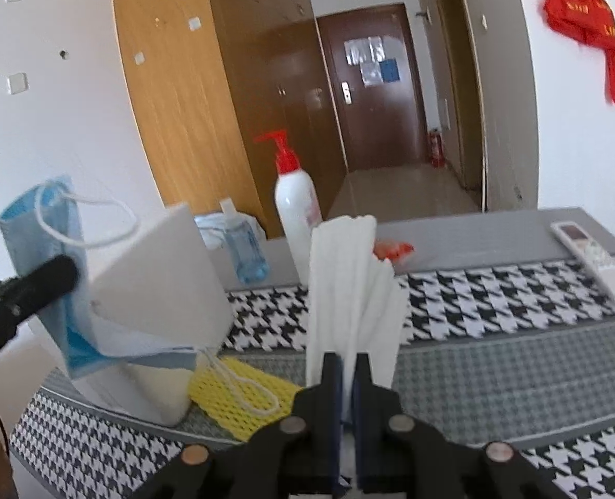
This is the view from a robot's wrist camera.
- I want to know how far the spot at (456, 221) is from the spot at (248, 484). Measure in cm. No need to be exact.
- Somewhere around 50 centimetres.
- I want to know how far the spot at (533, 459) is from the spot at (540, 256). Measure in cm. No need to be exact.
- Somewhere around 28 centimetres.
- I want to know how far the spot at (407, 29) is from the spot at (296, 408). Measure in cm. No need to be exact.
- Somewhere around 393 centimetres.
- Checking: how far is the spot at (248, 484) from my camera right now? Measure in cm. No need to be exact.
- The depth is 5 centimetres.
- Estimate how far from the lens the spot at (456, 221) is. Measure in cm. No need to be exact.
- The spot at (456, 221) sits about 48 centimetres away.
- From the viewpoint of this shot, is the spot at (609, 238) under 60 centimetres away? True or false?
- True
